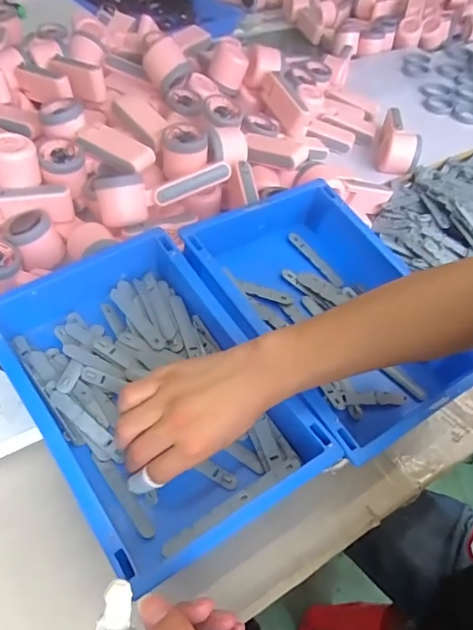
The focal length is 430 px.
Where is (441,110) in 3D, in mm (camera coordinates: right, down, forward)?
(402, -384, 987)

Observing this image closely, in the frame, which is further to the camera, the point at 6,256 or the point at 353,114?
the point at 353,114

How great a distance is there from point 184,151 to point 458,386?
16.70 inches

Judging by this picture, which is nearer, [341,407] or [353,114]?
[341,407]

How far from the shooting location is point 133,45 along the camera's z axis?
83.4cm

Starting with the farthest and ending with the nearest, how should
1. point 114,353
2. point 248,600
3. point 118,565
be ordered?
point 114,353, point 248,600, point 118,565

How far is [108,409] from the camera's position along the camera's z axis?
1.345 feet

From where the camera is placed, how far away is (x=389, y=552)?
21.97 inches

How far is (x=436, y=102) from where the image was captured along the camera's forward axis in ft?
3.245

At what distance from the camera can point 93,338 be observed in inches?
17.41

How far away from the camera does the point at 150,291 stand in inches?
19.12

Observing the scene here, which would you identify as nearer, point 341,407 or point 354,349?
point 354,349

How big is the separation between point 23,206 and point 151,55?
0.331m

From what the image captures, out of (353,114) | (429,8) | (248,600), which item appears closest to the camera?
(248,600)

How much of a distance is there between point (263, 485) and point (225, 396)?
10.5 cm

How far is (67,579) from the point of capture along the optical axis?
35.2cm

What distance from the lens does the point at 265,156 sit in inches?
25.33

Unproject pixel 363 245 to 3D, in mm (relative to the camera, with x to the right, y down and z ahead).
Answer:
(149, -73, 554)

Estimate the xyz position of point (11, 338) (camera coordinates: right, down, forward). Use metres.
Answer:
(-0.240, 0.030, 0.444)

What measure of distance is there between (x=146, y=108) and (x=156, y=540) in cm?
56.3

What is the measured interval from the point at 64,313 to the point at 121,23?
25.23 inches

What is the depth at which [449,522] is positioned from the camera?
0.539 meters

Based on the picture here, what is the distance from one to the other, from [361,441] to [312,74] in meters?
0.742
